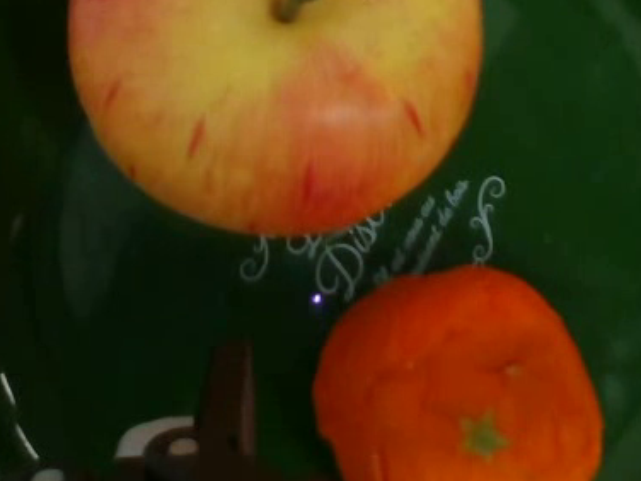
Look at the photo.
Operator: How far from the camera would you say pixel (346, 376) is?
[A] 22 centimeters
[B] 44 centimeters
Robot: A
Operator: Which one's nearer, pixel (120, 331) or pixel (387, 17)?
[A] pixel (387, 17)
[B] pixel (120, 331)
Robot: A
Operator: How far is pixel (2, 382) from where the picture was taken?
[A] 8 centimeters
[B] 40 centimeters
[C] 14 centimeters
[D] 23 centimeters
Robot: D
